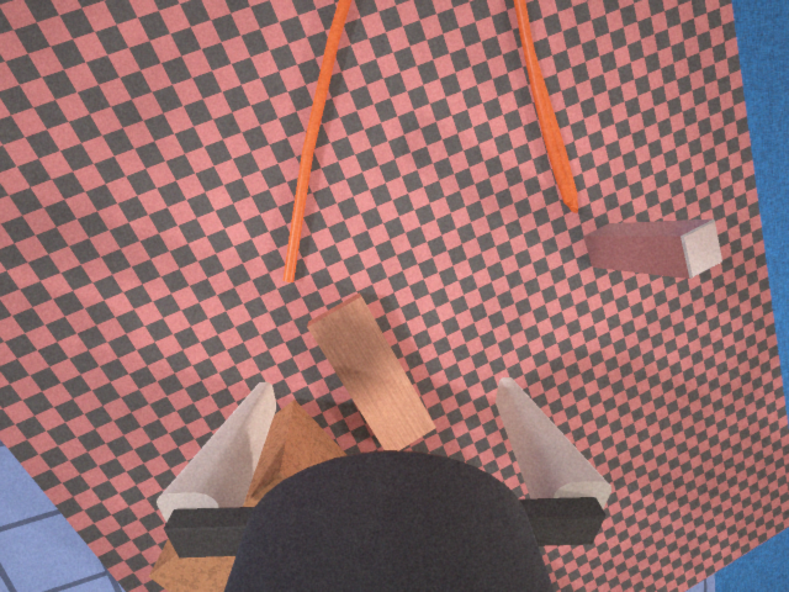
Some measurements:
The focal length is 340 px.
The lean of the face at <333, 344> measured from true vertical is 90°.
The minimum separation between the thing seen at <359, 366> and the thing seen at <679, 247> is 13.0 cm.
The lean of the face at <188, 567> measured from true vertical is 90°.
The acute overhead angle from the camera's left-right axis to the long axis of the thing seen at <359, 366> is 62°.
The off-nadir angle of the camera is 15°.
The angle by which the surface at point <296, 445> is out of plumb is 0°.
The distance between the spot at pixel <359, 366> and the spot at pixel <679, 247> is 15.7 cm.
